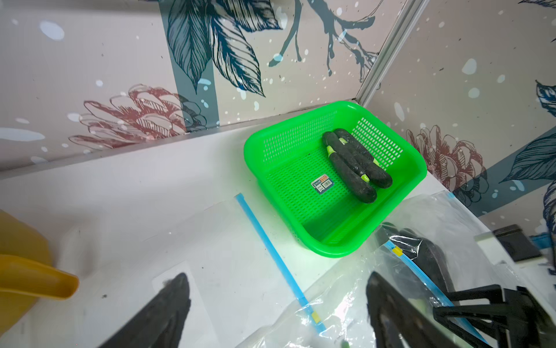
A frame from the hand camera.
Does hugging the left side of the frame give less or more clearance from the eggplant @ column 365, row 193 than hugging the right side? More
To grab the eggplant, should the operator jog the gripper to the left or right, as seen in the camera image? Right
